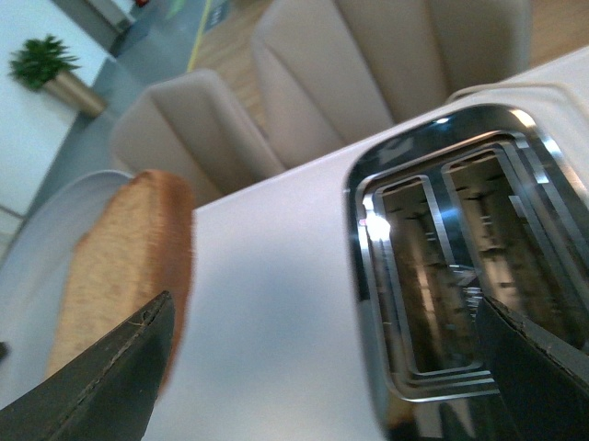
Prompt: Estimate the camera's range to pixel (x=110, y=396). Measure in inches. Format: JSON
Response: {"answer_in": 2.8}

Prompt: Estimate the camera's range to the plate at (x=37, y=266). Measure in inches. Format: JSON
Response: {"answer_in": 11.7}

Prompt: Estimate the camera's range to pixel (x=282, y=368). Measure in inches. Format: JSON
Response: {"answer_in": 19.0}

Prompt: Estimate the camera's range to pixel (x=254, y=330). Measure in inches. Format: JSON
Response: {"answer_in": 21.2}

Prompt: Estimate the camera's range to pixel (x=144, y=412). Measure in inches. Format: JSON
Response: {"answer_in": 3.3}

